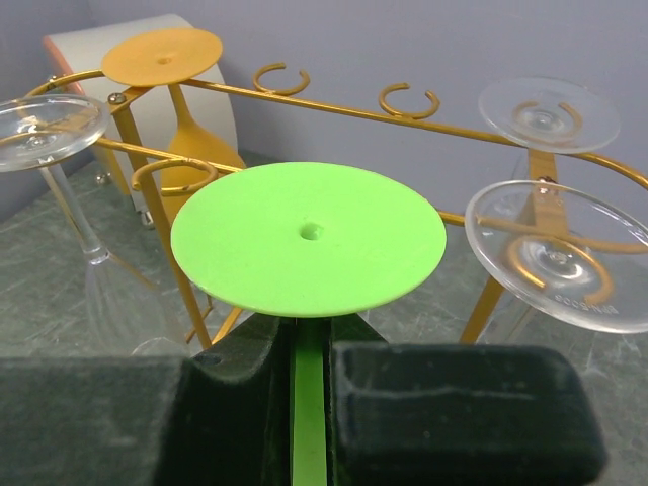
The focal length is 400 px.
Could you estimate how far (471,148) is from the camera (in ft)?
1.83

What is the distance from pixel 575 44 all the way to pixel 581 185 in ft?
0.62

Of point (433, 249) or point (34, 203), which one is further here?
point (34, 203)

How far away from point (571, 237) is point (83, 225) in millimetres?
235

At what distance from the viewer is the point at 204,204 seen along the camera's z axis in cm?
11.4

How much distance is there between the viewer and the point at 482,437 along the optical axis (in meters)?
0.03

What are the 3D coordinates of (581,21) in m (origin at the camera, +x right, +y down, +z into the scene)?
(0.258, -0.226, 0.407)

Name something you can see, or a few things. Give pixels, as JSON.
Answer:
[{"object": "green wine glass", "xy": [309, 238]}]

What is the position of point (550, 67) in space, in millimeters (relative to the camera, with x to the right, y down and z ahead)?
(248, -196, 447)

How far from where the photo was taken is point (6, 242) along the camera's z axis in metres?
0.59

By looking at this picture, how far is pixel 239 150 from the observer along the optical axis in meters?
0.76

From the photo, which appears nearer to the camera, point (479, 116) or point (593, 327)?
point (593, 327)

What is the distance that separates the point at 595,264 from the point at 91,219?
681mm

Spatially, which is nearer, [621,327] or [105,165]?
[621,327]

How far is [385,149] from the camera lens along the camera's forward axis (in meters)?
0.62

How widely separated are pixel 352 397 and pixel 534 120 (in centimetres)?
22.2

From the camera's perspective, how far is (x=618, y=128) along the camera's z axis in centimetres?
19.3

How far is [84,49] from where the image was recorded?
0.47m
